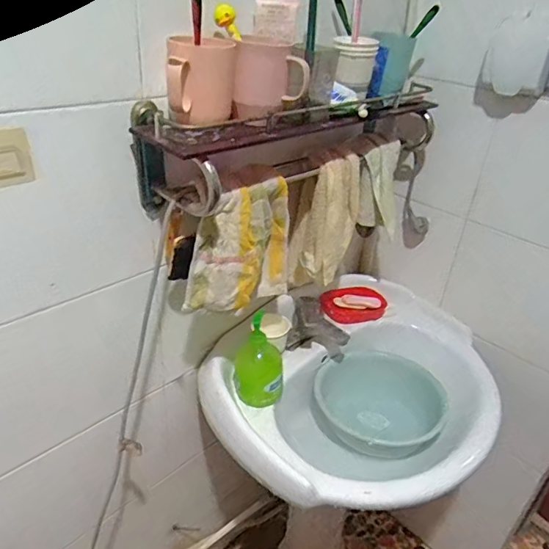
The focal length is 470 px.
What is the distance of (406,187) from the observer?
1.031 meters

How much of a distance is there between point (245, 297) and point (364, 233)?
414 mm

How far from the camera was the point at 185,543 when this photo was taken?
1.077 m

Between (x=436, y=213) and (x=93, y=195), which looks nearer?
(x=93, y=195)

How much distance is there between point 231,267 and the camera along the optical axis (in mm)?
661

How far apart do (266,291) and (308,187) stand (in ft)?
0.651

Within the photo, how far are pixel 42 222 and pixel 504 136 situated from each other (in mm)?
820

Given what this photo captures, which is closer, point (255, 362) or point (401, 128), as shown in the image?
point (255, 362)

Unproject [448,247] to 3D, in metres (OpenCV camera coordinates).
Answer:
(0.392, -0.060, 1.051)

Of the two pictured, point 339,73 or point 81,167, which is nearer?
point 81,167

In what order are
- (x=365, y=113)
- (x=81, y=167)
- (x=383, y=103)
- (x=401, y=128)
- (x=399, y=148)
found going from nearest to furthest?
(x=81, y=167)
(x=365, y=113)
(x=383, y=103)
(x=399, y=148)
(x=401, y=128)

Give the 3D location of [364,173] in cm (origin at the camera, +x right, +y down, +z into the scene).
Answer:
(16.4, -18.5, 85.1)

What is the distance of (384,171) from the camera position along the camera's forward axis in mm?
861

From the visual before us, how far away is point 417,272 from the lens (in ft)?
3.783

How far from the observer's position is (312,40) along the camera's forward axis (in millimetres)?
649

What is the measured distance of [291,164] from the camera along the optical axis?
82.3 centimetres

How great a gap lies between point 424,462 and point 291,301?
0.395 m

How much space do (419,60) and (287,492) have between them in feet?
2.692

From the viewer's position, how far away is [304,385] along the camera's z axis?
3.058ft

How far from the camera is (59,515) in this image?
0.782m

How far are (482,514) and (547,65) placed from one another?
1.108m

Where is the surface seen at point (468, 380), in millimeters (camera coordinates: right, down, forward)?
(381, 208, 913)

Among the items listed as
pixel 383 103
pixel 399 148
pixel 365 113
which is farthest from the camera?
pixel 399 148
